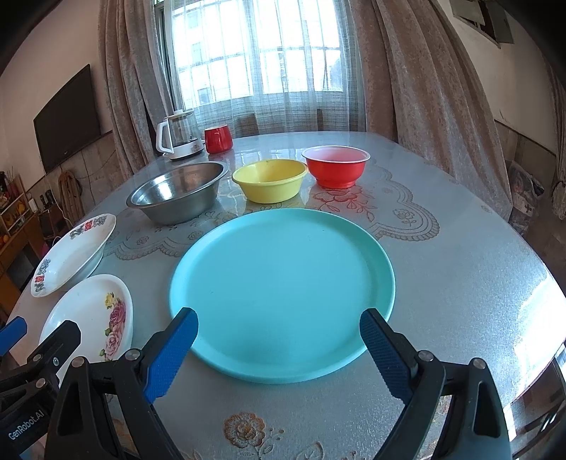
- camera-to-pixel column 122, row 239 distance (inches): 11.5
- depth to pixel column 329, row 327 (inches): 6.0
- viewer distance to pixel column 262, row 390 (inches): 4.7
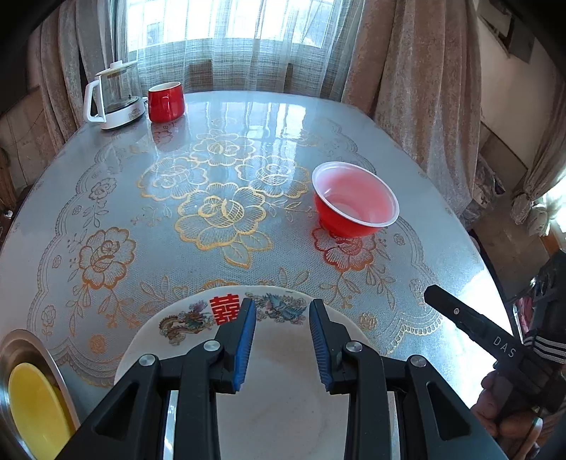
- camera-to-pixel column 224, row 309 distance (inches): 5.7
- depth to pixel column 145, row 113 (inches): 16.6
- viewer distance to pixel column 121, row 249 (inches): 8.1
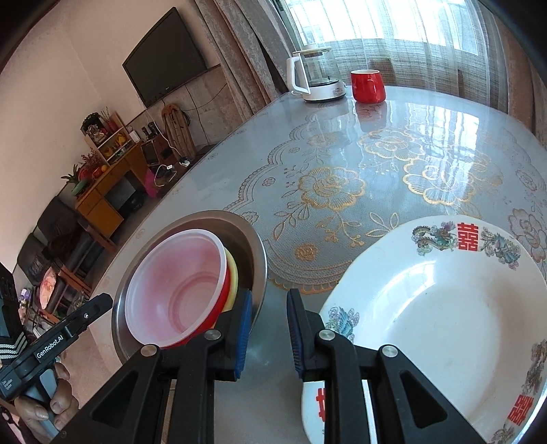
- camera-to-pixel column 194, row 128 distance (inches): 60.9
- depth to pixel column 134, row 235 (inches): 14.3
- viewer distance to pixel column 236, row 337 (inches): 3.1
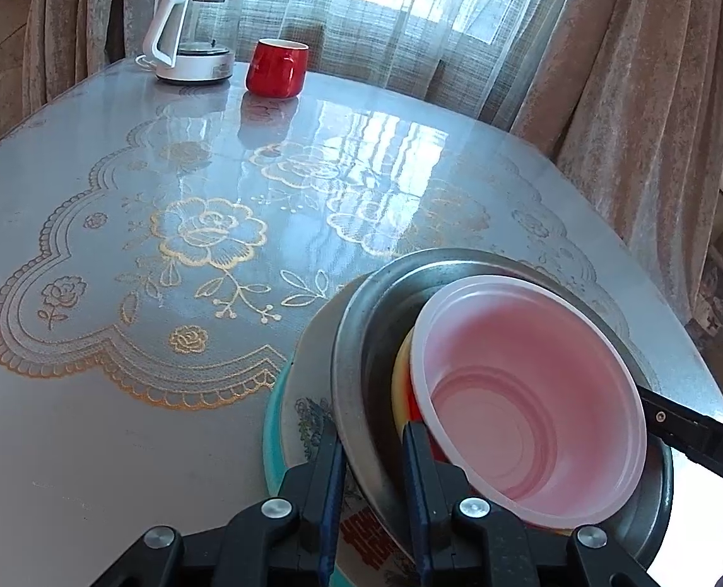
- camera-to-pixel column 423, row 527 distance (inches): 2.7
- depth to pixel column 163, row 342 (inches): 7.6
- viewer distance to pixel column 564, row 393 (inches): 6.8
